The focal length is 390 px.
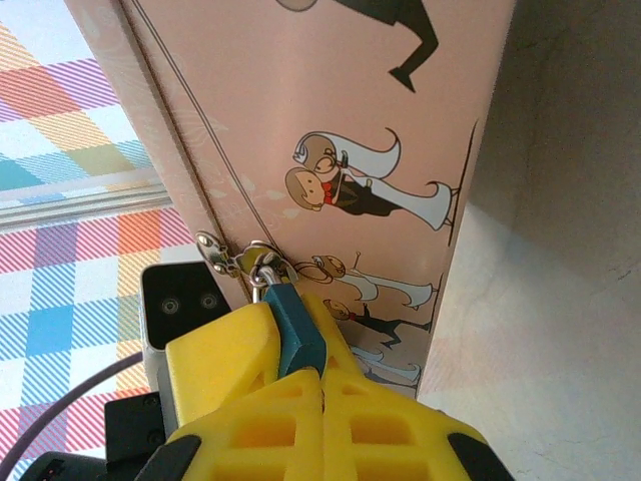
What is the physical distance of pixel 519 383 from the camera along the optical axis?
25.7 centimetres

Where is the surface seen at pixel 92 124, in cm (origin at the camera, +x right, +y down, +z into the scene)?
(-35.2, -18.5, 61.5)

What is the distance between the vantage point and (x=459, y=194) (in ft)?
0.276

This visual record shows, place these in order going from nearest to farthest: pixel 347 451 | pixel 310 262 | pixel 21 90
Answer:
pixel 347 451 < pixel 310 262 < pixel 21 90

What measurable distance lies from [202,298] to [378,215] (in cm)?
11.9

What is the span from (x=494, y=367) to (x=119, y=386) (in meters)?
0.666

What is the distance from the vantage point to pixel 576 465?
0.684 feet

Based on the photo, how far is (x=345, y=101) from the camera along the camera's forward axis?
0.078m

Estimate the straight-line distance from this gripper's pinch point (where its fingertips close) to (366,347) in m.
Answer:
0.054

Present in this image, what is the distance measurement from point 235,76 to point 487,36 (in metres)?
0.047

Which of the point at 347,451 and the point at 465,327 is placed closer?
the point at 347,451

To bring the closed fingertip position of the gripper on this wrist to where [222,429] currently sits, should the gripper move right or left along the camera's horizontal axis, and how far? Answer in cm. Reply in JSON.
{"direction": "left", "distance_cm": 1.7}

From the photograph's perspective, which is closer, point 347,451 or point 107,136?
point 347,451

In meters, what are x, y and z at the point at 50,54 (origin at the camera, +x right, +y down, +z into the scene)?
(-0.333, -0.235, 0.490)

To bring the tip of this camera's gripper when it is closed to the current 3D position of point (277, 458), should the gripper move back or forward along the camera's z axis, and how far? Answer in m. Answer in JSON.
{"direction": "back", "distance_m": 0.034}

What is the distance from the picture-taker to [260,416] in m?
0.071

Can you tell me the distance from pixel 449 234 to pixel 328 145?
3.6 centimetres

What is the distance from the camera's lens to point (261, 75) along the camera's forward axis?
0.258 ft

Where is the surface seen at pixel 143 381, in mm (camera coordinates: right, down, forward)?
(-314, 254, 713)

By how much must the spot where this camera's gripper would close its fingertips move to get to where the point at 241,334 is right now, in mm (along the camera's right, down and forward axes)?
(-21, -11, 11)

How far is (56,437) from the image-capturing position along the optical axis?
0.685 m

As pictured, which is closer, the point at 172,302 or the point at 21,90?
the point at 172,302

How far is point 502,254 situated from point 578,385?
0.088m

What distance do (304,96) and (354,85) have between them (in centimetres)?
1.1

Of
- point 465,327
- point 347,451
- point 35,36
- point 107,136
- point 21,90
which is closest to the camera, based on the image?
point 347,451

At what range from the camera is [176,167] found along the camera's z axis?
104mm

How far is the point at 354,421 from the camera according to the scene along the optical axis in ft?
0.231
